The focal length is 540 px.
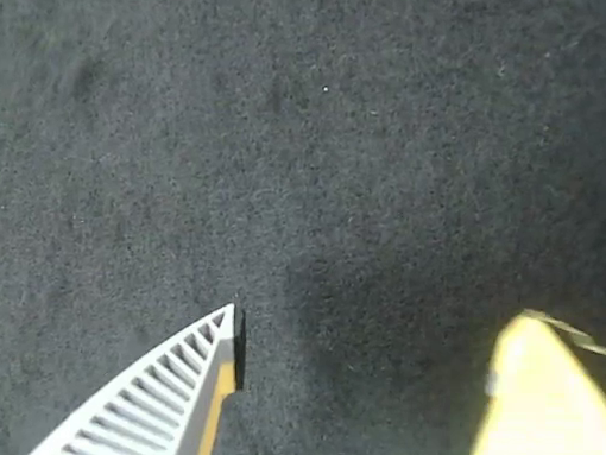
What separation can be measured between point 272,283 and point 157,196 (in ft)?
0.174

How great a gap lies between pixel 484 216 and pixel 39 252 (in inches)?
6.20

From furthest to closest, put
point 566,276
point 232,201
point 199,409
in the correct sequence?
point 232,201 > point 566,276 > point 199,409

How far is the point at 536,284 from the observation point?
0.138 meters

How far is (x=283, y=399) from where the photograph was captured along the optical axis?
15.8 cm

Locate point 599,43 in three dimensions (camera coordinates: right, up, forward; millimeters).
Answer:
(74, 46, 140)

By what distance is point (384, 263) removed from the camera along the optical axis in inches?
5.99

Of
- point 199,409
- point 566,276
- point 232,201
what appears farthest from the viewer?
point 232,201

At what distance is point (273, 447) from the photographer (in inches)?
6.17

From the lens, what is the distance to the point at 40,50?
21.2cm

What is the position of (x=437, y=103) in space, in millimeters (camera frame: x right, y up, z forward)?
(37, 34, 153)

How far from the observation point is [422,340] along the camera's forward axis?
14.6 cm

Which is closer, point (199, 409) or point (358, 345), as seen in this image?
point (199, 409)

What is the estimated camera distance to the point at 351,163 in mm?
160

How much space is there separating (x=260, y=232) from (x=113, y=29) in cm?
10.0

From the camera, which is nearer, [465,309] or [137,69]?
[465,309]

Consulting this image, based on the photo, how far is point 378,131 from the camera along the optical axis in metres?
0.158

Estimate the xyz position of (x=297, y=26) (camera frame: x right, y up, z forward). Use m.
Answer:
(-0.002, 0.063, 0.172)

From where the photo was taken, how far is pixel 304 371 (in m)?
0.156

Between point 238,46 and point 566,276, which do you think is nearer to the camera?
point 566,276

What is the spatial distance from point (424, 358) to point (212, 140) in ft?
0.313

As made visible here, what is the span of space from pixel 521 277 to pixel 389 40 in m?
0.077

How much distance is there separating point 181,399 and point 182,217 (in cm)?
9.3
